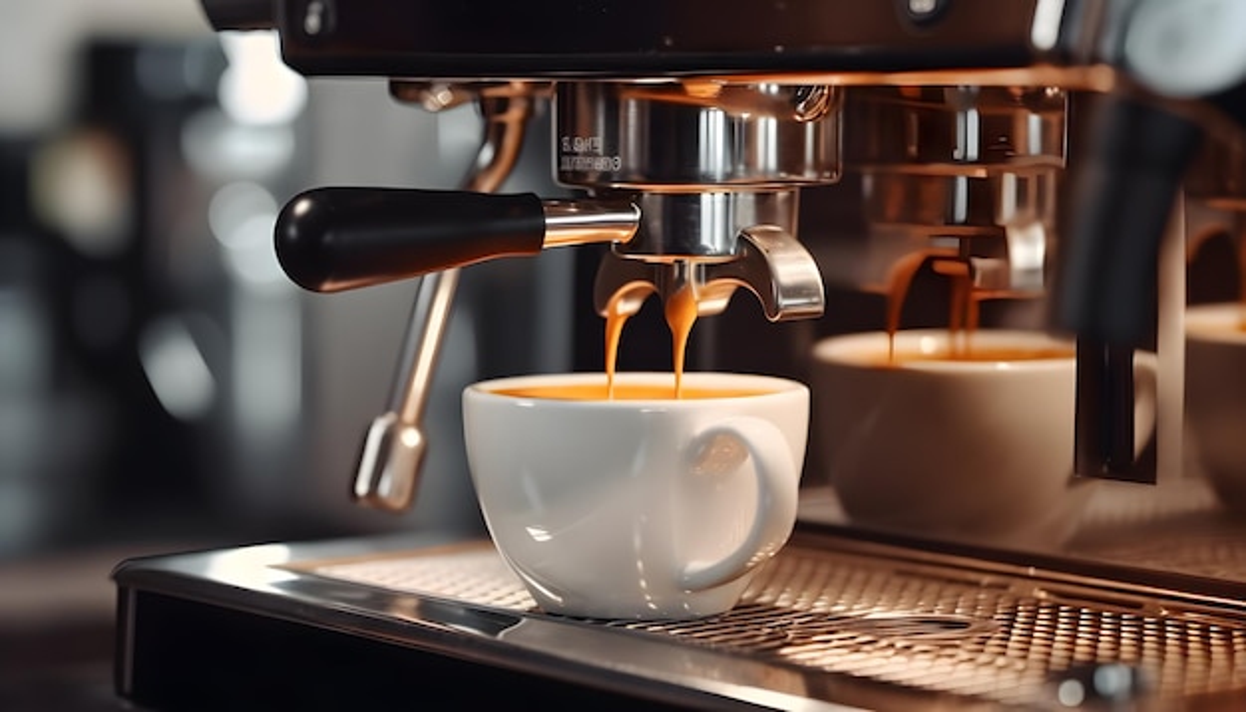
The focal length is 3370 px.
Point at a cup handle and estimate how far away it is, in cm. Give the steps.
Position in the image: (769, 494)
Endpoints: (737, 577), (755, 418)
Span in the image = √((755 − 737)² + (577 − 418)²) = 160 px
Real span ≈ 4.3 cm
Distance from the camera = focal length × real span ÷ span in the image = 3370 × 4.3 ÷ 160 = 90.6 cm
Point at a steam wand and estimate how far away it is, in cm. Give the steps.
Position in the image: (428, 333)
Endpoints: (373, 504), (520, 90)
Span in the image = √((520 − 373)² + (504 − 90)²) = 439 px
Real span ≈ 12.9 cm
Distance from the camera = focal length × real span ÷ span in the image = 3370 × 12.9 ÷ 439 = 99.0 cm
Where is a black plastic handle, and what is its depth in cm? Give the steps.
Position in the image: (399, 233)
Endpoints: (277, 243), (544, 221)
Span in the image = √((544 − 277)² + (243 − 221)²) = 268 px
Real span ≈ 6.7 cm
Distance from the camera = focal length × real span ÷ span in the image = 3370 × 6.7 ÷ 268 = 84.2 cm
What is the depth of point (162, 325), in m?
1.26
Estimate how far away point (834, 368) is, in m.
1.02
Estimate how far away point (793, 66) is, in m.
0.82
